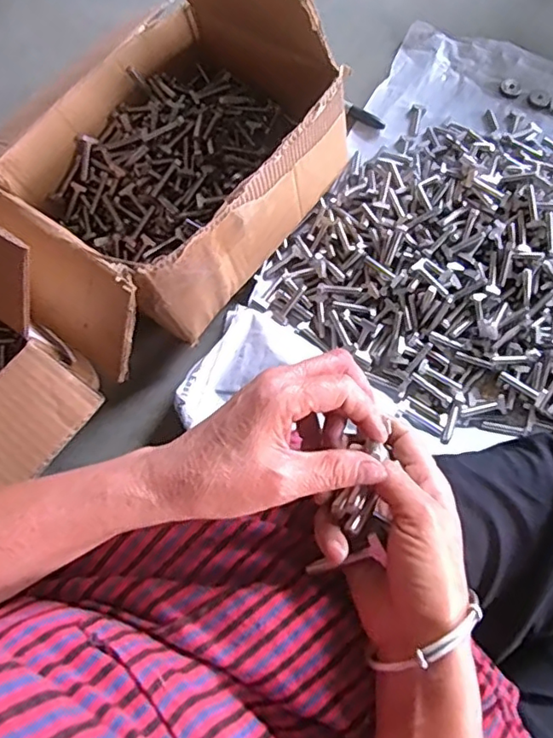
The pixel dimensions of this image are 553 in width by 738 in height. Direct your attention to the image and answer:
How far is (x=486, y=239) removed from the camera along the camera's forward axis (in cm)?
66.1

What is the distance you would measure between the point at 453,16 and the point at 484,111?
19.9cm

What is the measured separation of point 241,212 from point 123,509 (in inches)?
14.07

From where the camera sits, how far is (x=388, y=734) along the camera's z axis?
1.016 feet

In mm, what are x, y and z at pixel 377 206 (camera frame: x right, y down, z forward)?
(133, -212, 702)

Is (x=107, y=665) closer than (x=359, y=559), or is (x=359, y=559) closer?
(x=107, y=665)

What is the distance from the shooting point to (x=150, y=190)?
26.64 inches

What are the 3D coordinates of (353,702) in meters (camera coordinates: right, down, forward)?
(0.044, 0.173, 0.330)

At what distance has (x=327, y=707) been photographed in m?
0.325

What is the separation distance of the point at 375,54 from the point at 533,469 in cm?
70.4

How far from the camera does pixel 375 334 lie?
681 mm

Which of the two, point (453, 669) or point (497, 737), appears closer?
point (453, 669)

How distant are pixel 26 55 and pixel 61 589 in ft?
2.959

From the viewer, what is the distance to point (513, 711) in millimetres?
368

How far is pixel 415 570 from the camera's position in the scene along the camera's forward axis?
30.1 centimetres

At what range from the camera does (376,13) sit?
83.3 centimetres

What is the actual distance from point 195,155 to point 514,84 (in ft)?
1.623

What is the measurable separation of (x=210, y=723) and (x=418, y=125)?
0.739 metres

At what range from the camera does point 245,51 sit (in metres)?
0.655

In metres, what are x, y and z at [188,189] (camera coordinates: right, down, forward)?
(-0.104, -0.219, 0.674)

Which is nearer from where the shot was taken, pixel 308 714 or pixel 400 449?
pixel 308 714

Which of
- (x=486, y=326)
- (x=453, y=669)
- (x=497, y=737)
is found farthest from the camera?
(x=486, y=326)

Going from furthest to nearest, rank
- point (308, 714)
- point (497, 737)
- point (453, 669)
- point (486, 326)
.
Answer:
point (486, 326), point (497, 737), point (308, 714), point (453, 669)
